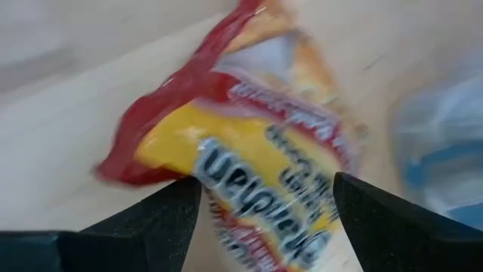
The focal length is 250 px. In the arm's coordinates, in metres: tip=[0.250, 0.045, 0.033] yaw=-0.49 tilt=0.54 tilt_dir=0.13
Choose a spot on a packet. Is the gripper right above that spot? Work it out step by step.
Packet: at (244, 125)
Spot straight below the gripper: (266, 180)
Error right in the picture ≈ -0.013 m
Error up in the picture ≈ 0.025 m
Picture right, in the arm's axes = (cos(yaw), sin(yaw)) = (cos(-0.49), sin(-0.49)) = (0.882, -0.471)
Picture up, in the arm's axes = (-sin(yaw), cos(yaw)) = (0.471, 0.882)
Move = error right × picture right + error up × picture up = -0.013 × (0.882, -0.471) + 0.025 × (0.471, 0.882) = (0.000, 0.028) m
Goal = tip + move = (0.250, 0.045) + (0.000, 0.028) = (0.250, 0.073) m
Distance to move = √(0.000² + 0.028²) = 0.028 m
Lined up (within 0.02 m)? 0.028 ≥ 0.02, so no
